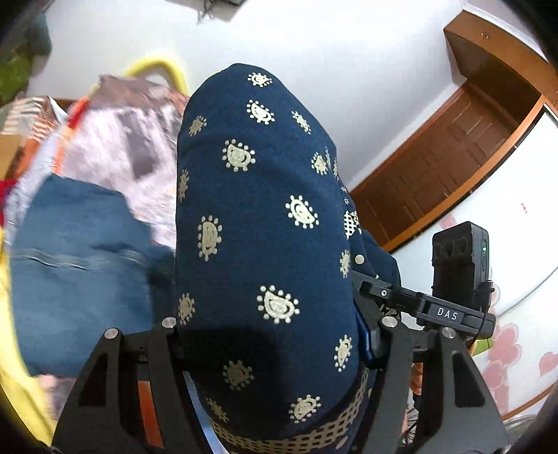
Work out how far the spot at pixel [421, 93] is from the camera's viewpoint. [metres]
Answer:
The depth is 1.388 metres.
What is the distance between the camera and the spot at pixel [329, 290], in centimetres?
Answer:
Looks like 7.6 centimetres.
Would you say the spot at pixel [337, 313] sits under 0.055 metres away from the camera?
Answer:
No
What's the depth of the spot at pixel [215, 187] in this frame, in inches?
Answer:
Around 3.3 inches.
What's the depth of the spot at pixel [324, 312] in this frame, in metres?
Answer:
The depth is 0.072 metres.
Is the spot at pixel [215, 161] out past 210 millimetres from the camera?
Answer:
No
